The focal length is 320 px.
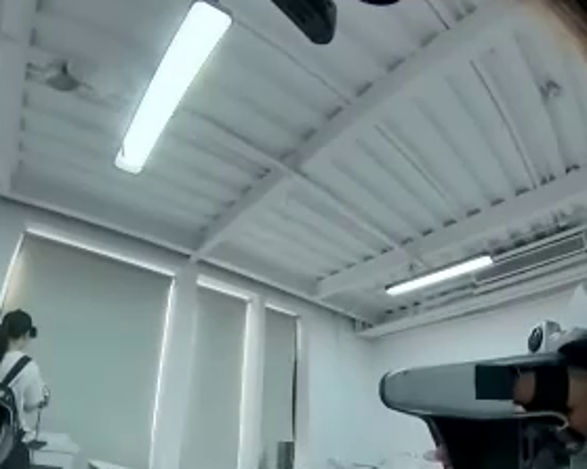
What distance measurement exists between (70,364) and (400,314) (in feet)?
14.105

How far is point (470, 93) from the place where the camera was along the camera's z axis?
2.158m

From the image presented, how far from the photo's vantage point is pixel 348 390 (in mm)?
4358

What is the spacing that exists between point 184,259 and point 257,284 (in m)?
1.014

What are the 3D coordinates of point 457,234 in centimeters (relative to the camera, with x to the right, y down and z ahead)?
(165.5, -5.8, 323.5)

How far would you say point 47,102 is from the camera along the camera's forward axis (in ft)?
6.609

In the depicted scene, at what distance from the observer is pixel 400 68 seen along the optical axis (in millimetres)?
2080

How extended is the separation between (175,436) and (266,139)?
2.899 metres

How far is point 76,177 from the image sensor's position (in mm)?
2664

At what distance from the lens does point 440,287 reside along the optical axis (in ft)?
13.355

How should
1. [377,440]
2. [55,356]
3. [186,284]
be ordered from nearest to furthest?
[55,356], [186,284], [377,440]

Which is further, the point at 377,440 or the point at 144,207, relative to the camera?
the point at 377,440

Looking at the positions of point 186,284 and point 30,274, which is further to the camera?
point 186,284

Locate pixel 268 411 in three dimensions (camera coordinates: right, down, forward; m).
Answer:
(-0.242, 2.098, 3.406)

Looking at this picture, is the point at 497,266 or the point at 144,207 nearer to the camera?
the point at 144,207

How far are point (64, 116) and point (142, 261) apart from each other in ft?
5.553

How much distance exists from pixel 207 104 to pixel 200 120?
0.156 metres

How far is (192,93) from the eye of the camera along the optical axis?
2177 millimetres

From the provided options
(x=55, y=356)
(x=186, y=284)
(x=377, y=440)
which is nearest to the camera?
(x=55, y=356)

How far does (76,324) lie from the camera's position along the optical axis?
2.548m

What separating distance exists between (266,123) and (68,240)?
2251mm

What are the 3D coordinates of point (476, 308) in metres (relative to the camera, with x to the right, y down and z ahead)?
(2.437, 0.840, 4.005)

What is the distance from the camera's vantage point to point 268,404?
135.62 inches
